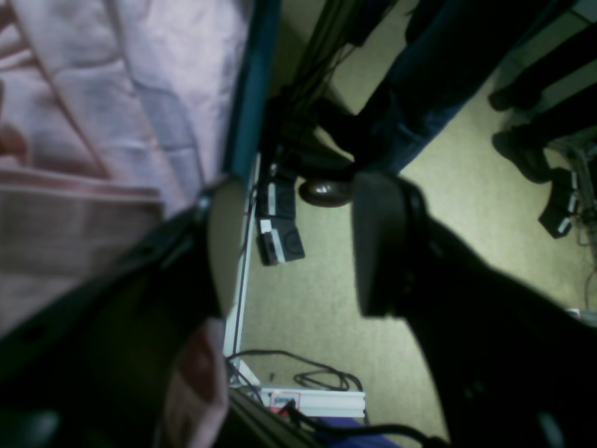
What's the straight distance from the point at x=230, y=129 over to the point at x=506, y=218? (Unit: m)

1.509 m

What's the straight distance from the point at x=296, y=337 over to the point at x=592, y=200? (Unit: m)

1.627 m

What's the straight distance from the point at x=415, y=371 over to the point at x=529, y=121? (Unit: m)

1.292 m

In terms of depth, which comes first from the camera: the point at x=251, y=35 or the point at x=506, y=218?

The point at x=251, y=35

For this image, determine the depth of the point at x=230, y=129. (Unit: m)

0.206 m

Tell me the distance from the viewpoint to the point at x=529, y=121. (Unit: m)

1.558 m

